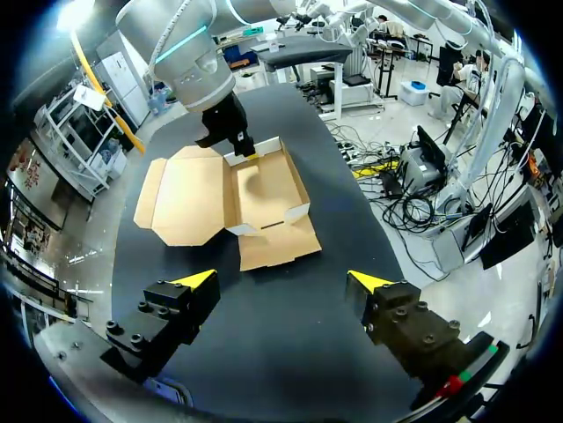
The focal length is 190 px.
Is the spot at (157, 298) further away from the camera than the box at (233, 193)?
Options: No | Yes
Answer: No
